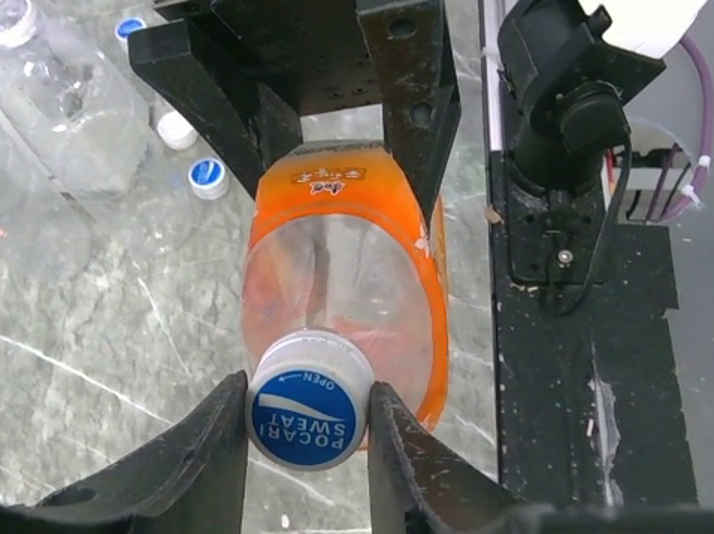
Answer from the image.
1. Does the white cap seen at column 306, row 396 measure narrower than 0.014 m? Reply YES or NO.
NO
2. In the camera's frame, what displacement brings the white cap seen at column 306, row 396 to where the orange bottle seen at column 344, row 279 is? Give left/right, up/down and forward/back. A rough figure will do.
Right 0.01 m, up 0.03 m and forward 0.04 m
